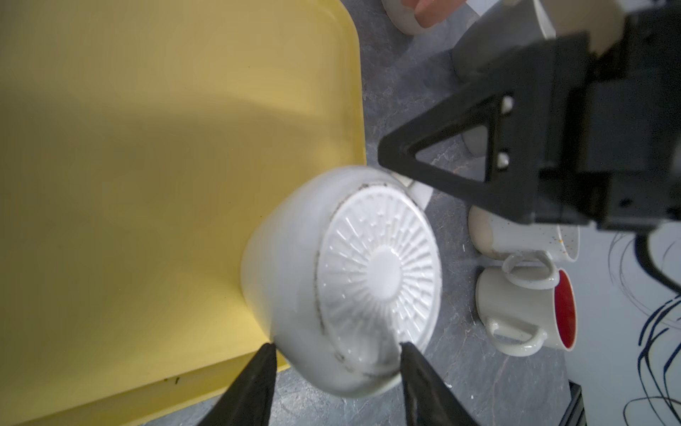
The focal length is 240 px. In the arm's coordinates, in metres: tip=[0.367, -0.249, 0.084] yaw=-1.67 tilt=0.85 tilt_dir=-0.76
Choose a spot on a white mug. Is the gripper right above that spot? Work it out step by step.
White mug: pixel (342, 280)
Spot straight below the gripper: (336, 354)
Offset right in the image ~ -0.007 m (measured parallel to the ground, though from here the point appears right of the landing spot)
Offset up in the image ~ 0.027 m
Image right, in the arm's axes = (cos(yaw), sin(yaw)) = (cos(-1.67), sin(-1.67)) = (-0.099, -0.995)
Image up, in the arm's axes = (-sin(yaw), cos(yaw)) = (0.995, -0.099)
Move = offset right * image right + offset up * image up = -0.007 * (-0.099, -0.995) + 0.027 * (0.995, -0.099) = (0.028, 0.004) m
New position = tip + move = (0.367, -0.249) + (0.028, 0.004) = (0.395, -0.245) m
Distance to move = sqrt(0.028**2 + 0.004**2) = 0.028 m
Lined up (within 0.02 m)? 0.028 >= 0.02, so no
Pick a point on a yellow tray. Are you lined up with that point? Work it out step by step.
Yellow tray: pixel (147, 185)
Spot straight below the gripper: (336, 354)
Offset right in the image ~ -0.070 m
Offset up in the image ~ 0.072 m
Image right, in the arm's axes = (cos(yaw), sin(yaw)) = (cos(-1.67), sin(-1.67)) = (-0.099, -0.995)
Image up, in the arm's axes = (-sin(yaw), cos(yaw)) = (0.995, -0.099)
Move = offset right * image right + offset up * image up = -0.070 * (-0.099, -0.995) + 0.072 * (0.995, -0.099) = (0.079, 0.063) m
New position = tip + move = (0.367, -0.249) + (0.079, 0.063) = (0.446, -0.186) m
Distance to move = sqrt(0.079**2 + 0.063**2) = 0.101 m
Lined up (within 0.02 m)? 0.101 >= 0.02, so no
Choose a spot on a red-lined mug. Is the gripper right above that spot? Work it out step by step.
Red-lined mug: pixel (530, 310)
Spot straight below the gripper: (336, 354)
Offset right in the image ~ 0.269 m
Offset up in the image ~ -0.016 m (measured parallel to the ground, though from here the point appears above the landing spot)
Image right, in the arm's axes = (cos(yaw), sin(yaw)) = (cos(-1.67), sin(-1.67)) = (-0.099, -0.995)
Image up, in the arm's axes = (-sin(yaw), cos(yaw)) = (0.995, -0.099)
Move = offset right * image right + offset up * image up = 0.269 * (-0.099, -0.995) + (-0.016) * (0.995, -0.099) = (-0.043, -0.266) m
New position = tip + move = (0.367, -0.249) + (-0.043, -0.266) = (0.324, -0.515) m
Distance to move = sqrt((-0.043)**2 + (-0.266)**2) = 0.269 m
Lined up (within 0.02 m)? 0.269 >= 0.02, so no
